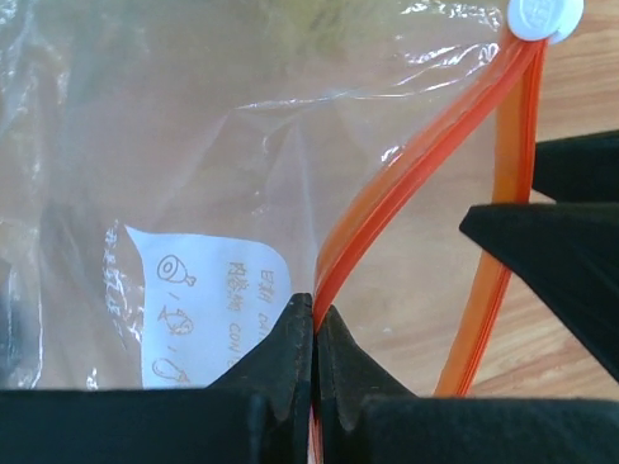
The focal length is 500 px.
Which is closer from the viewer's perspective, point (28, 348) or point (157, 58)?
point (28, 348)

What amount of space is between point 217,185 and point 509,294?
28.2cm

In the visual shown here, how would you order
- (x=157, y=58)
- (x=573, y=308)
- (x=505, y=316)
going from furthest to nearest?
1. (x=505, y=316)
2. (x=157, y=58)
3. (x=573, y=308)

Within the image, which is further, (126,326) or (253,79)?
(253,79)

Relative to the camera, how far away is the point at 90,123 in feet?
1.206

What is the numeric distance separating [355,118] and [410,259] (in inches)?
5.12

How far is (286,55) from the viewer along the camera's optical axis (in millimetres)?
392

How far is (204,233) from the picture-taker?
1.237ft

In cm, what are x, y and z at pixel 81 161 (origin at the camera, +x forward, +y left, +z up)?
(36.4, 16.6, 5.1)

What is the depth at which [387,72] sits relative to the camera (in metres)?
0.401

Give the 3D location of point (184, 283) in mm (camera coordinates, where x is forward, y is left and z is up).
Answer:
(370, 93, -39)

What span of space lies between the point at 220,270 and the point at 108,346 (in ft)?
0.316

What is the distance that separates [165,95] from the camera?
38.2cm

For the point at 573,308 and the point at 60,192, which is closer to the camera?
the point at 573,308

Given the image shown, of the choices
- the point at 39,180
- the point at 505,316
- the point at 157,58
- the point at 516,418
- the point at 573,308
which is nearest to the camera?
the point at 516,418

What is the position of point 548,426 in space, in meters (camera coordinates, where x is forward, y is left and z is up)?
(0.033, -0.016, -0.013)

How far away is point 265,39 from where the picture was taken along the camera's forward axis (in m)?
0.389

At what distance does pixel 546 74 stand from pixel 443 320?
0.903ft

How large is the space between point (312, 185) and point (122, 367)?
0.195 meters

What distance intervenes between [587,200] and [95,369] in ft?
1.056

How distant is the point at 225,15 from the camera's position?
0.386 meters

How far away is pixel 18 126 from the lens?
36.0cm

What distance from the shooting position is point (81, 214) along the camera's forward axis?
1.184 feet
